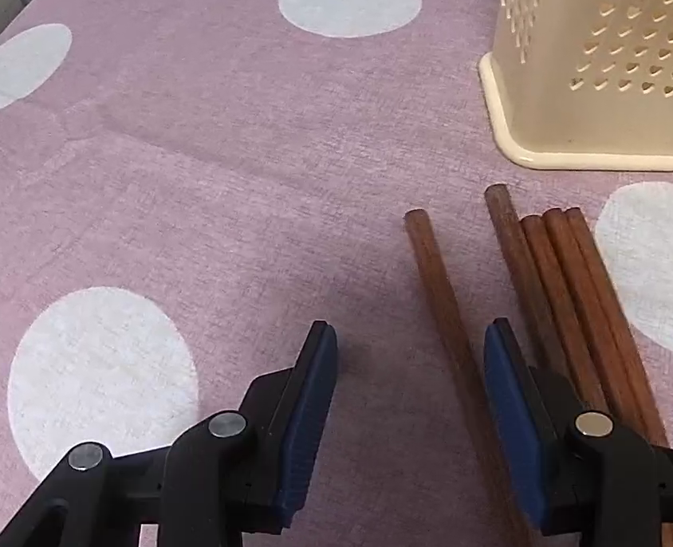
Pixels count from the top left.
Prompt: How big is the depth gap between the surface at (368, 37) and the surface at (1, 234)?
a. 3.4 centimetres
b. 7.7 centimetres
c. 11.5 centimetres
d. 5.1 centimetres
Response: a.

